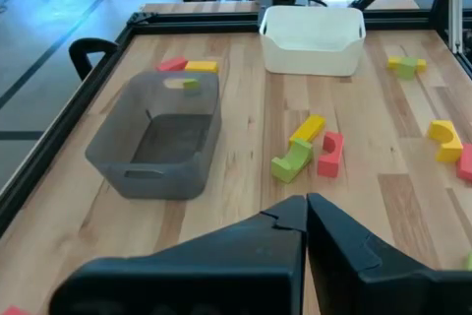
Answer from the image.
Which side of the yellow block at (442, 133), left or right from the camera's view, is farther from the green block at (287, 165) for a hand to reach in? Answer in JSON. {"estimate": "right"}
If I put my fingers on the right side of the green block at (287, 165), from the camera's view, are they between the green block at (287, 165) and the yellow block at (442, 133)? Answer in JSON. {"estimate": "yes"}
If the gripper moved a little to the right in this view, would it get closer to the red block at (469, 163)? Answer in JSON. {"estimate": "yes"}
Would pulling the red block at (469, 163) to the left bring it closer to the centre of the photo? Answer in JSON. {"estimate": "yes"}
